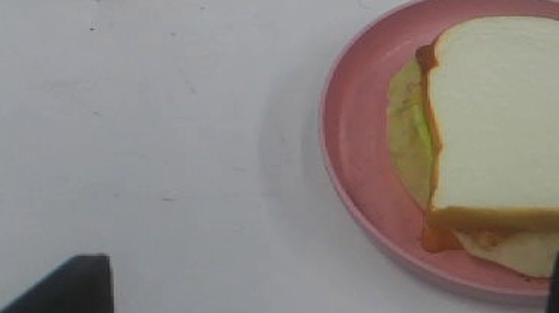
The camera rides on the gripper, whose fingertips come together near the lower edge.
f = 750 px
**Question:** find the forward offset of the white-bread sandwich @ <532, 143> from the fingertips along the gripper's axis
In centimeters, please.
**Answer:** 23.3

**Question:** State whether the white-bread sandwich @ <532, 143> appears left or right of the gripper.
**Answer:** right

